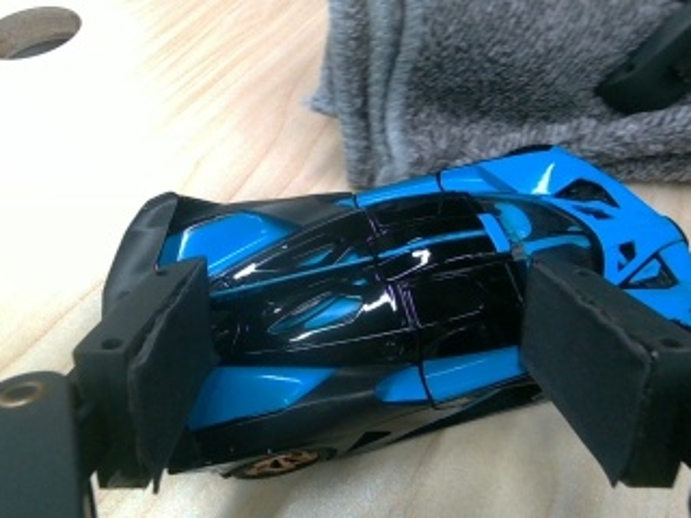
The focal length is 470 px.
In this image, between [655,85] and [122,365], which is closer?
[122,365]

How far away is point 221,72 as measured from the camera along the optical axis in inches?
8.15

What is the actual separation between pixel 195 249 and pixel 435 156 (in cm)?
8.7

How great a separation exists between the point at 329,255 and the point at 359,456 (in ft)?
0.173

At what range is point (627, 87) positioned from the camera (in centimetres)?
15.0

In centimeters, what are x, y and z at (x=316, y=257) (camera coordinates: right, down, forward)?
(-0.6, 0.0, 9.7)

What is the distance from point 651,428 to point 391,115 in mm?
114

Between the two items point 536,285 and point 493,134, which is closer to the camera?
point 536,285

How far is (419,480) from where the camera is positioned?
0.113m

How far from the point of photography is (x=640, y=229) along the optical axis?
11.2cm

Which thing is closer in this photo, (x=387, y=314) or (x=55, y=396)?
(x=55, y=396)

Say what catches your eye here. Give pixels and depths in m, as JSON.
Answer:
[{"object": "car", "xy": [383, 292], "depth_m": 0.094}, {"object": "cloth", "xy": [512, 87], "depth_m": 0.152}]

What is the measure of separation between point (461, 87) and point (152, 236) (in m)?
0.105

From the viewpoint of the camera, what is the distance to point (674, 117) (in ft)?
0.501

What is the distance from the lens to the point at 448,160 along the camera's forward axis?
6.09 inches

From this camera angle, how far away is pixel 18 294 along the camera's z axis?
14.0cm

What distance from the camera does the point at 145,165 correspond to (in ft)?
0.566

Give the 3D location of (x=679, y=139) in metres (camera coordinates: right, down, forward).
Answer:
(0.106, -0.038, 0.154)
